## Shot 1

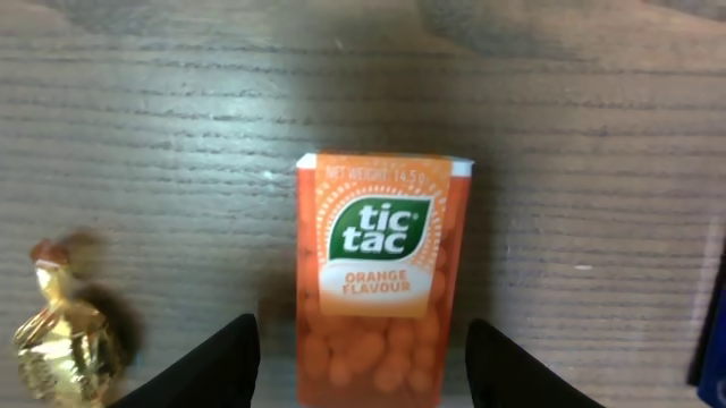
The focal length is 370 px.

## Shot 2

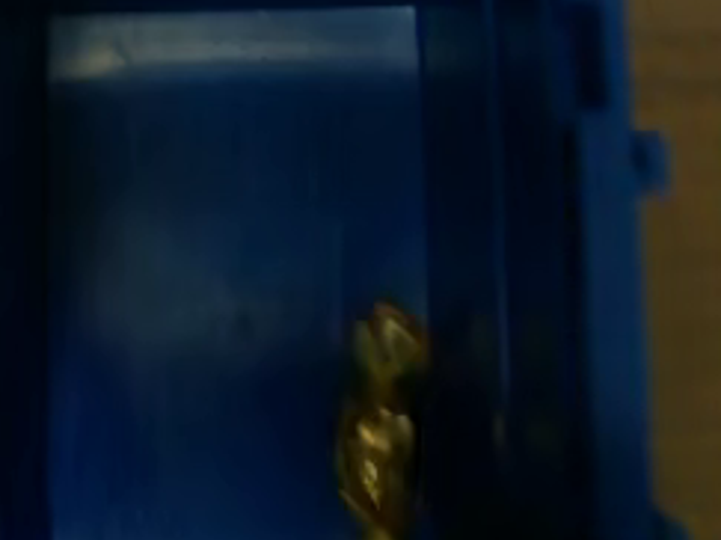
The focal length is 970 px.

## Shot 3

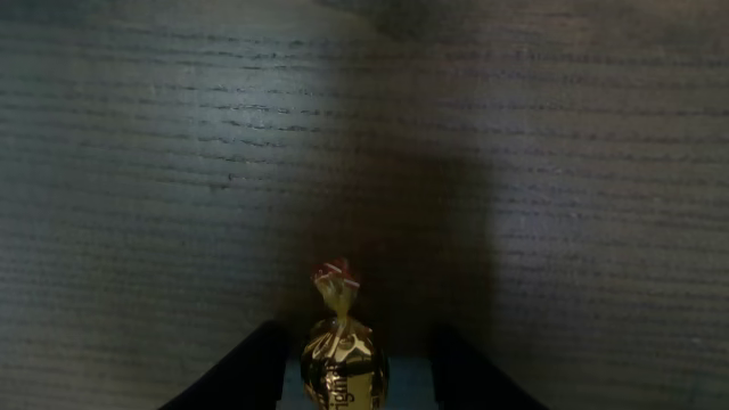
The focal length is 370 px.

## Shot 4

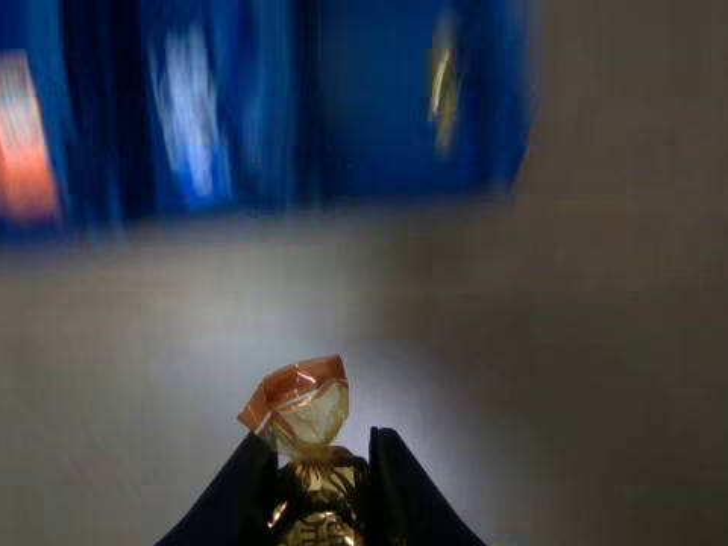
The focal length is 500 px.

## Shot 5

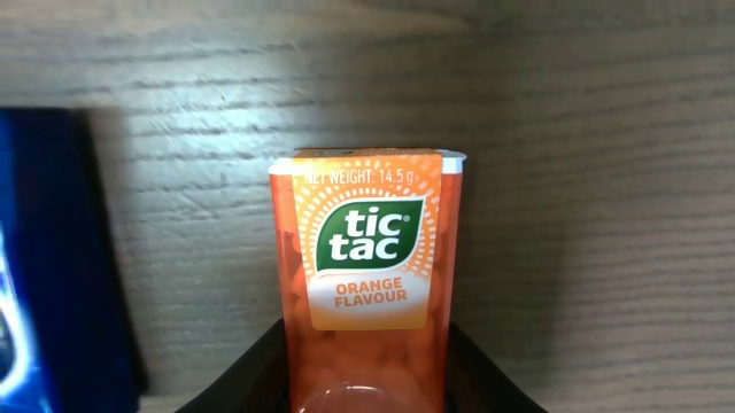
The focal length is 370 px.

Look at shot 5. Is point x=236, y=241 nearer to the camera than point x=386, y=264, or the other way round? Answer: Point x=386, y=264
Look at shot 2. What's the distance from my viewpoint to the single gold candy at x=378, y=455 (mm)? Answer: 195 mm
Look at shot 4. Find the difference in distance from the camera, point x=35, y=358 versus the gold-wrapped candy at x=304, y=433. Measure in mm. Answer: 187 mm
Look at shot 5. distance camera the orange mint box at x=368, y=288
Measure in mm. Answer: 73 mm
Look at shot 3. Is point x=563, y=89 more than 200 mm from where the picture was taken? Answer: Nope
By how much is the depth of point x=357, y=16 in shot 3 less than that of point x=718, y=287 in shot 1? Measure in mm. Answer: 22 mm
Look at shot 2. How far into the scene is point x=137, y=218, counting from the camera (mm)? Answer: 206 mm
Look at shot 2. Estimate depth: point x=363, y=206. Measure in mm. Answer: 215 mm
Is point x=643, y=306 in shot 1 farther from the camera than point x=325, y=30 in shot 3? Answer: Yep
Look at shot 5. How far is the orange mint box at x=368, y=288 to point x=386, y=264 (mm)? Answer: 6 mm
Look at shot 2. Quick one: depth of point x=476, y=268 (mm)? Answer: 182 mm
